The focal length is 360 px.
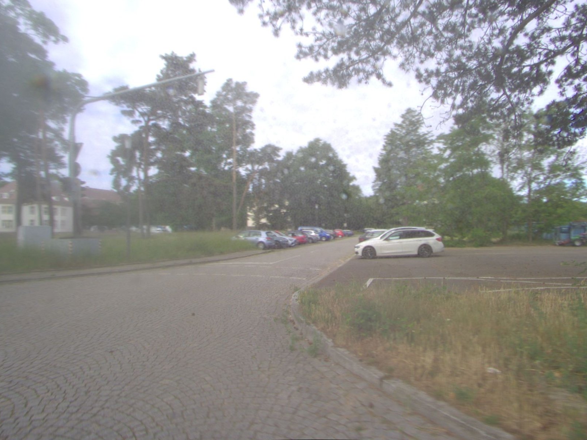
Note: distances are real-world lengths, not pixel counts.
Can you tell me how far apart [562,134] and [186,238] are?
58.6ft

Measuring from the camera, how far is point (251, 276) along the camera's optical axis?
1164 centimetres

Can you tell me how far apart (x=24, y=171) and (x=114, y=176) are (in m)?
21.1

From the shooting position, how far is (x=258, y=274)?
12.2 metres

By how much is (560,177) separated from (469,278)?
2288cm

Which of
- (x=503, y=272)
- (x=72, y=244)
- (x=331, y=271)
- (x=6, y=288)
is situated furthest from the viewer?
(x=72, y=244)

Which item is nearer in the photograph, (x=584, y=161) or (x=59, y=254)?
(x=59, y=254)

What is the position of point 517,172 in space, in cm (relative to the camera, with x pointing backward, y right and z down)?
(-2472, 1590, -328)

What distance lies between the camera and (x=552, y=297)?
19.8 ft

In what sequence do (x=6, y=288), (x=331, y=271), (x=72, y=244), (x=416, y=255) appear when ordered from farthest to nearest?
(x=416, y=255), (x=72, y=244), (x=331, y=271), (x=6, y=288)

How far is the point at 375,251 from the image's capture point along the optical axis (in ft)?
60.4

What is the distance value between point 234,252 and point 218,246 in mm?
1054

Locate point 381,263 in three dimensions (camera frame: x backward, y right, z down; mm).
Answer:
(-15687, 3905, 1836)

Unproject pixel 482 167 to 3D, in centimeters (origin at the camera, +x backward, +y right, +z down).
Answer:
(-2280, 1233, -330)

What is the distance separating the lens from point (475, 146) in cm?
2753

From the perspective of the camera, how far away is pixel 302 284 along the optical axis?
10.5 meters

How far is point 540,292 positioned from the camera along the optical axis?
6498 millimetres

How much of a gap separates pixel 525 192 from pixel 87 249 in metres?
25.2

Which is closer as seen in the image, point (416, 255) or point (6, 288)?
point (6, 288)

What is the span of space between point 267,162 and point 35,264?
68176 mm

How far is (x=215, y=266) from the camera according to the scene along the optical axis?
15.0 m

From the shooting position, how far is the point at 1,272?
1271 cm

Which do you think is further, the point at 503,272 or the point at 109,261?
the point at 109,261
